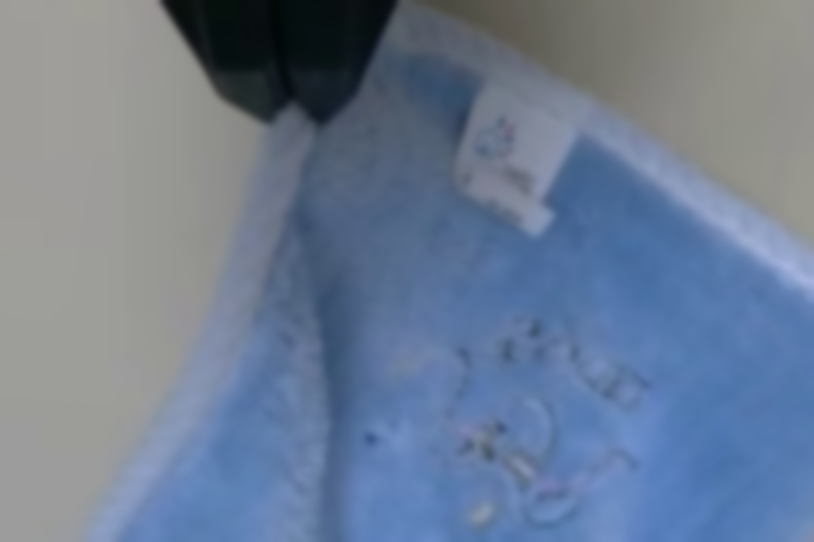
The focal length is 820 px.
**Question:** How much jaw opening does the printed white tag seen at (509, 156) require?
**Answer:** roughly 2.0 centimeters

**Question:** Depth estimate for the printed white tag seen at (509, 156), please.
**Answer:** roughly 15.1 centimeters

